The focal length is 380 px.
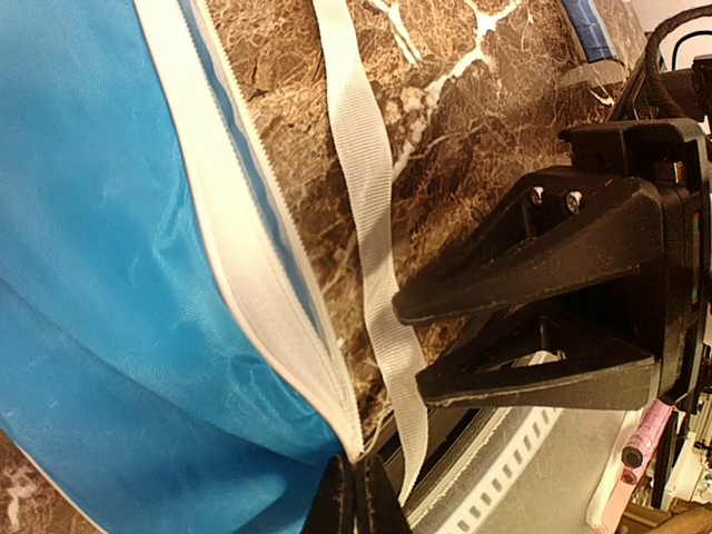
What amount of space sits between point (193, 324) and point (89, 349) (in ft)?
0.09

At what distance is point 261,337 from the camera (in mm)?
84

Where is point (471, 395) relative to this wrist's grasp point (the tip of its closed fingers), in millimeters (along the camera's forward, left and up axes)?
(15, -35, 16)

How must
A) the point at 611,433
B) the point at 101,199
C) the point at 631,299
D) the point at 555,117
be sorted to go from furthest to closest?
the point at 611,433, the point at 555,117, the point at 631,299, the point at 101,199

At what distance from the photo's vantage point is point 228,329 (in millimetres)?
84

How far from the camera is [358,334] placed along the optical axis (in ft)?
0.47

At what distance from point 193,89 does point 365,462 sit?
10.0 centimetres

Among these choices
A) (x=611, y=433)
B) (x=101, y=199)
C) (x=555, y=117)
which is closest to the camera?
(x=101, y=199)

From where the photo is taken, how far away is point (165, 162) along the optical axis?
78mm

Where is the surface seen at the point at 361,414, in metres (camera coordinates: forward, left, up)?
(0.146, -0.006, -0.058)

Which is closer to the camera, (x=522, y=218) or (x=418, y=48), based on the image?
(x=522, y=218)

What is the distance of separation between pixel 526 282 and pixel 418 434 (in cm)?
10.2

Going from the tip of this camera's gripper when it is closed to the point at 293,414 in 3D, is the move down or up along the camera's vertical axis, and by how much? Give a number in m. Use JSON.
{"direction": "up", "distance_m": 0.018}

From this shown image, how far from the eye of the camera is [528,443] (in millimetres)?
207

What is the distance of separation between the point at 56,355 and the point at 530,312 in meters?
0.15

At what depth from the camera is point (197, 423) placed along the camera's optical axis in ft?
0.28

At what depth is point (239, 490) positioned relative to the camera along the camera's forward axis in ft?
0.29

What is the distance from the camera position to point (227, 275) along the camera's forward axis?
0.271 ft

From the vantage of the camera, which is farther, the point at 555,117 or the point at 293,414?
the point at 555,117

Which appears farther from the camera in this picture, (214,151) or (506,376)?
(506,376)

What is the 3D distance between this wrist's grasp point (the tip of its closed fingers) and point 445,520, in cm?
12.8

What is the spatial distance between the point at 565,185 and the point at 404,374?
9.7cm

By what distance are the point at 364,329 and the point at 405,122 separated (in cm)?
8.5

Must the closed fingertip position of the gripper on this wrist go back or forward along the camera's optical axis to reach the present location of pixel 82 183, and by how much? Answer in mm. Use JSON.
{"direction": "back", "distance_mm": 22}

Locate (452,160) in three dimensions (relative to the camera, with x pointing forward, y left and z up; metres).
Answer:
(0.161, -0.047, 0.048)

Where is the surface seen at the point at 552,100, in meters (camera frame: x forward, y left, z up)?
(0.204, -0.132, 0.107)

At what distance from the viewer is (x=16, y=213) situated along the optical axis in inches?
2.49
